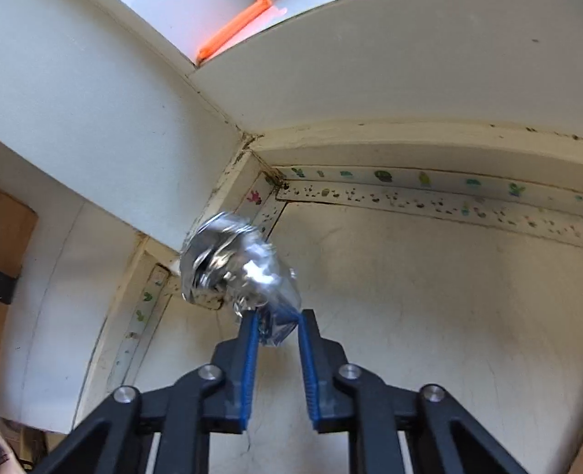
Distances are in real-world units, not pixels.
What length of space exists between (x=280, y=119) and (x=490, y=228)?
144 millimetres

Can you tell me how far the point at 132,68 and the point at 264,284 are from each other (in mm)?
155

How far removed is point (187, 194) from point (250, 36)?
0.113 meters

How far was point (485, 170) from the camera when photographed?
11.3cm

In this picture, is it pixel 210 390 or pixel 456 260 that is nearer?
pixel 210 390

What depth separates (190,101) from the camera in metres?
0.170

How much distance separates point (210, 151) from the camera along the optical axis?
19.1cm

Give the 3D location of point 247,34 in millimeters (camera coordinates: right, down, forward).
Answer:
(-22, -111, 123)

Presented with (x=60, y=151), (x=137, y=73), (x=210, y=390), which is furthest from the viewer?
(x=137, y=73)

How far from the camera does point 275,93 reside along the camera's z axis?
0.152 m

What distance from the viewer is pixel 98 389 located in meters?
0.207

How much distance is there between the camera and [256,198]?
0.212 meters

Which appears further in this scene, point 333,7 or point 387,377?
point 387,377

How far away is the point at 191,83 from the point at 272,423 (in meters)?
0.224

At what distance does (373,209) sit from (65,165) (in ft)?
0.620

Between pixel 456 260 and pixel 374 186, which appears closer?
pixel 456 260

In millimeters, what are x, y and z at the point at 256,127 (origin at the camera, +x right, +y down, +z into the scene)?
(-25, -80, 193)

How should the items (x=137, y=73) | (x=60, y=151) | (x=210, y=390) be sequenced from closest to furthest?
(x=210, y=390)
(x=60, y=151)
(x=137, y=73)

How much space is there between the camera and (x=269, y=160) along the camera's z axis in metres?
0.205

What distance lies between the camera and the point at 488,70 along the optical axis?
0.252 feet

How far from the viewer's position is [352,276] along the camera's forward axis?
0.156 m

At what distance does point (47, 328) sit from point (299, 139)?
275 millimetres

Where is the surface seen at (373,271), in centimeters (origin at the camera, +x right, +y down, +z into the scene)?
(4.6, 1.9, 15.0)
